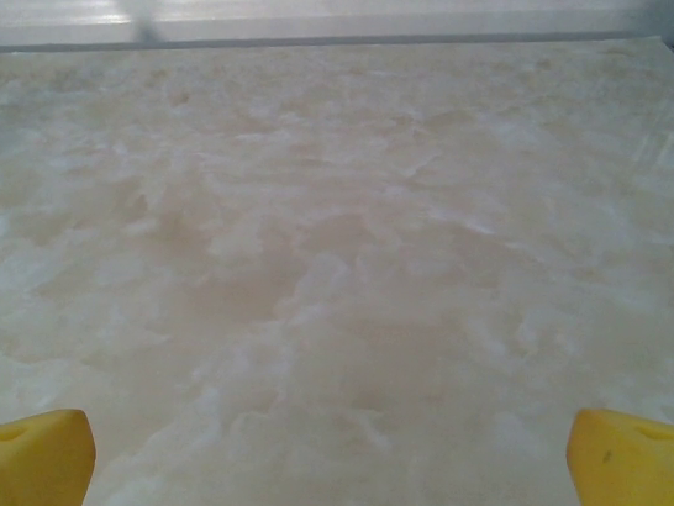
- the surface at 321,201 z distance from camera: 26.7 centimeters.
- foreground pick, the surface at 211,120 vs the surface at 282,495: The surface at 282,495.
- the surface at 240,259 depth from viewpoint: 23.9 centimeters.
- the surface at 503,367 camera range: 19.6 centimeters.
